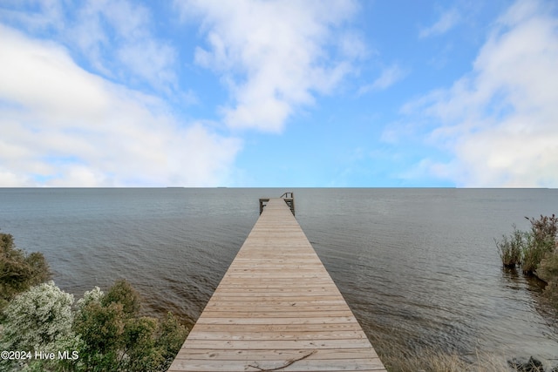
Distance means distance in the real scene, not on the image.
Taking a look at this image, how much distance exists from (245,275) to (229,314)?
181 centimetres

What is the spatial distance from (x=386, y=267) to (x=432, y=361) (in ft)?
28.2

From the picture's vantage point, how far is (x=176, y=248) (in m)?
19.9

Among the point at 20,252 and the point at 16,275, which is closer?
the point at 16,275

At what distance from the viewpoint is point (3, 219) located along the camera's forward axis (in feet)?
128

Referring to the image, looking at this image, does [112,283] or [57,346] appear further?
[112,283]

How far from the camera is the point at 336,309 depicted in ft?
13.6

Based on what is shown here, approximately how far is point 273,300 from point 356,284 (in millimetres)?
9506

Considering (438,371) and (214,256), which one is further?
(214,256)

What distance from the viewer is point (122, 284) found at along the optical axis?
701cm

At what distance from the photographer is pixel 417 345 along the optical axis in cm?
784

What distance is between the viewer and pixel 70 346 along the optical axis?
4.62m

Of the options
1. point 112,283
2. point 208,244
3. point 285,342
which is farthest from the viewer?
point 208,244

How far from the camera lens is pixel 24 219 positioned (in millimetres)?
38594

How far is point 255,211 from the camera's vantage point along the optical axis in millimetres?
45531

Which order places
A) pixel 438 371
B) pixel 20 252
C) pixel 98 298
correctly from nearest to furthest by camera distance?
pixel 438 371 → pixel 98 298 → pixel 20 252

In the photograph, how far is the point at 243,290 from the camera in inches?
196

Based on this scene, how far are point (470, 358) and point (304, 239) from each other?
600cm

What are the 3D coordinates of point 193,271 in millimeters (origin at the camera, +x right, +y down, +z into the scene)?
(-5272, 5245, 14969)

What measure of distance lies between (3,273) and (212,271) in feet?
29.8

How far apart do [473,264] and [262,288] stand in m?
16.7

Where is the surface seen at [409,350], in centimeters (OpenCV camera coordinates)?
(407, 515, 761)

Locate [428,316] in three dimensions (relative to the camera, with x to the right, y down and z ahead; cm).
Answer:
(584, 511, 952)
